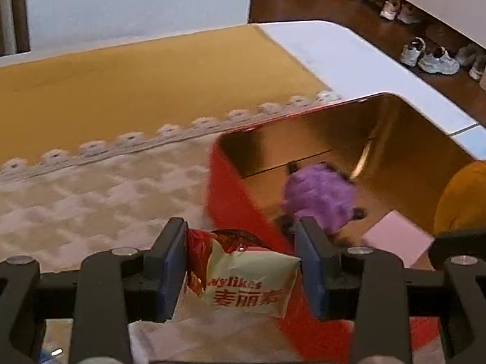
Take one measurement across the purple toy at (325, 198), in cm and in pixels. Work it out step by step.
Physical span: about 5.2 cm
Endpoints: (287, 181), (355, 211)
Apparent span = sqrt((355 - 287)^2 + (211 - 181)^2) = 74 px
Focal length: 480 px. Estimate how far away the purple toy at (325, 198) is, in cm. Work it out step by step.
Distance from the camera = focal length * physical span / apparent span = 480 * 5.2 / 74 = 33.7 cm
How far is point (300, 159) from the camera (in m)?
0.393
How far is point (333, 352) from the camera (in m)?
0.231
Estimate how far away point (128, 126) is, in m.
0.429
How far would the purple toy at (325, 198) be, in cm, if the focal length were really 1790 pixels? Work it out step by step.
Distance from the camera = focal length * physical span / apparent span = 1790 * 5.2 / 74 = 125.8 cm
